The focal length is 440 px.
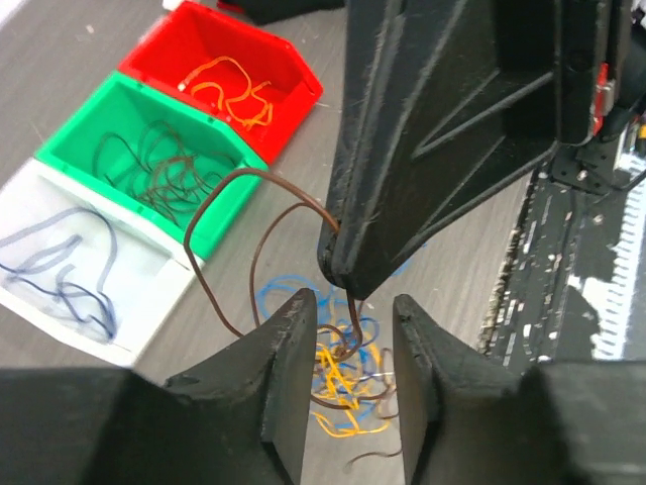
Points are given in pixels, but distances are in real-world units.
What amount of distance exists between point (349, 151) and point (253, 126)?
441 mm

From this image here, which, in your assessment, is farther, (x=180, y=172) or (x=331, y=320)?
(x=180, y=172)

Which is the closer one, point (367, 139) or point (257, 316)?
point (367, 139)

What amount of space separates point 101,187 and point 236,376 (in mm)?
402

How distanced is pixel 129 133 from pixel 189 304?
21.3 centimetres

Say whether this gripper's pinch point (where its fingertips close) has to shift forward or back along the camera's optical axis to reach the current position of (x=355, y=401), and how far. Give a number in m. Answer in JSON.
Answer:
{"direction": "forward", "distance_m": 0.269}

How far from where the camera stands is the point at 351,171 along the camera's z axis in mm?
108

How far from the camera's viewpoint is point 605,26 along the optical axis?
0.109 meters

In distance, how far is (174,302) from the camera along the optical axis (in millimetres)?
432

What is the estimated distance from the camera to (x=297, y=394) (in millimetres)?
104

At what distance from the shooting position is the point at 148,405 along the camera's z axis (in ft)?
0.133

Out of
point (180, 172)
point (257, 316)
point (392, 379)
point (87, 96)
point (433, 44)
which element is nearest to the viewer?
point (433, 44)

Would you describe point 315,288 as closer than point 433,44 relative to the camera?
No

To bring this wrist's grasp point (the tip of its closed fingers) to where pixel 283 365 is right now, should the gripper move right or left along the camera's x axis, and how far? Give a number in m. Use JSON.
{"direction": "left", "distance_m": 0.018}

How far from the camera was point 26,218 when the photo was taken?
44.0cm

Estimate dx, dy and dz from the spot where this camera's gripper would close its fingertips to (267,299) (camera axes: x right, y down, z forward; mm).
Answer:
(-66, 40, 309)

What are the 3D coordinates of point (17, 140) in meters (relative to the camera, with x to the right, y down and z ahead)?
(-0.359, -0.120, 0.542)

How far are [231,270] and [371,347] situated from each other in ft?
0.551

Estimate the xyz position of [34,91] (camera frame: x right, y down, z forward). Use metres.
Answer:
(-0.355, -0.187, 0.567)

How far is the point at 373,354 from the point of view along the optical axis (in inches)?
17.04

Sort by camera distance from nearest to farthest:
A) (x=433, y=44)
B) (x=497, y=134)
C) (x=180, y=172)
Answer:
(x=433, y=44)
(x=497, y=134)
(x=180, y=172)

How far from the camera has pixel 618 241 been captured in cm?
45.9

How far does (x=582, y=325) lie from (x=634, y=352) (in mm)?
57

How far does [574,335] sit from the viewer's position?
42.6 cm

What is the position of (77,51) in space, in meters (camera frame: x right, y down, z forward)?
(-0.317, -0.248, 0.589)

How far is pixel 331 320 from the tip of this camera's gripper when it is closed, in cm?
30.4

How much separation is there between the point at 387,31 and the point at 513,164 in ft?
0.180
